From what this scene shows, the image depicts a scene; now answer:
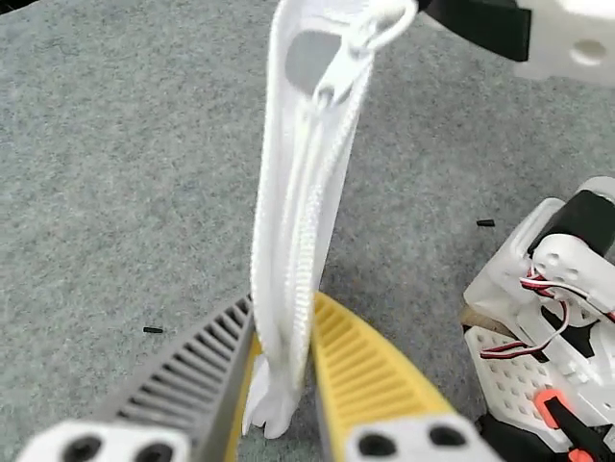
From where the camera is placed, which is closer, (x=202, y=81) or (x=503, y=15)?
(x=503, y=15)

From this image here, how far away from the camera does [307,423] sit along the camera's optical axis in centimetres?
27.0

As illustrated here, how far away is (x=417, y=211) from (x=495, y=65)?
203mm

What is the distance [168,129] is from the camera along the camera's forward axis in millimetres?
375

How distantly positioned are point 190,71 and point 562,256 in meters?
0.342

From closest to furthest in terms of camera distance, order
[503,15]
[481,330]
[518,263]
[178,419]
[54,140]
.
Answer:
[178,419]
[503,15]
[518,263]
[481,330]
[54,140]

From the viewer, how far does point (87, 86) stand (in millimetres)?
395

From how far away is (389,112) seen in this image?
403 mm

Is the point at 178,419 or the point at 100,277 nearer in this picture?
the point at 178,419

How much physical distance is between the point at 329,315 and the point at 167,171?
0.907 feet

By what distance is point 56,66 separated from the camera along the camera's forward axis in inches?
15.93

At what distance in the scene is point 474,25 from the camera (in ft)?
0.517

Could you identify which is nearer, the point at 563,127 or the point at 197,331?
the point at 197,331

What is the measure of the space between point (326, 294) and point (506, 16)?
8.22 inches

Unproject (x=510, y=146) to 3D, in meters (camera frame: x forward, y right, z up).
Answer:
(0.391, 0.191, 0.071)

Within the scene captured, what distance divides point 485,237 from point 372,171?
0.339ft

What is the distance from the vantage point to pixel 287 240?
0.112 metres

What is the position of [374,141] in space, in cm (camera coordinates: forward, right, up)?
(38.5, 6.9, 7.5)

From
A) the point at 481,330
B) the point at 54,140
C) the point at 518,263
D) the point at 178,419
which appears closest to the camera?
the point at 178,419

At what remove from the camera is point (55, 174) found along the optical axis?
346mm

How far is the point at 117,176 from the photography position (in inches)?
13.72

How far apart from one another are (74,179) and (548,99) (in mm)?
432

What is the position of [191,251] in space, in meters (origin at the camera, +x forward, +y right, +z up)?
(0.321, -0.077, -0.018)
